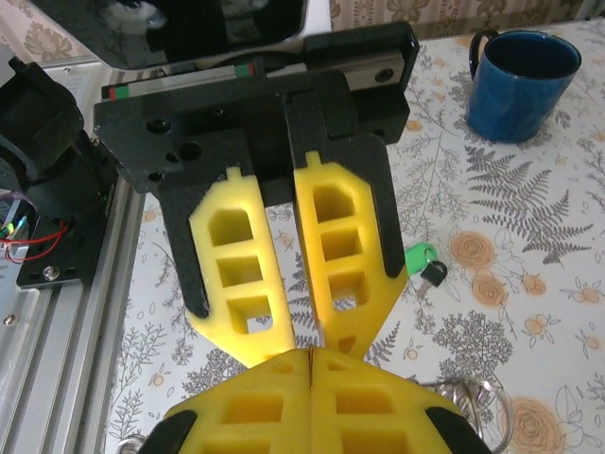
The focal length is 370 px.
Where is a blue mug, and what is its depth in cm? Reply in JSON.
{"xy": [520, 84], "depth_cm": 34.6}
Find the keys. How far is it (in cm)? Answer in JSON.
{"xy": [421, 260], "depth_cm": 33.2}
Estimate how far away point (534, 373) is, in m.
0.277
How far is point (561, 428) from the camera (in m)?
0.256
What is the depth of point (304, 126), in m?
0.106
